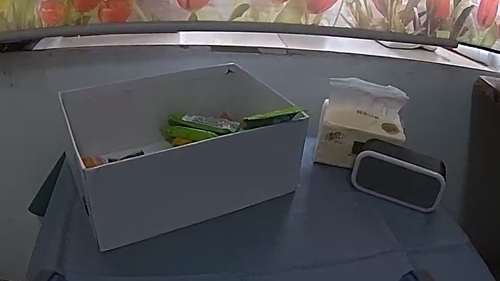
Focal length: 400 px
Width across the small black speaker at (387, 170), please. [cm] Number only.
7.9
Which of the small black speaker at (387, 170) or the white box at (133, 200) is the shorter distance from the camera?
white box
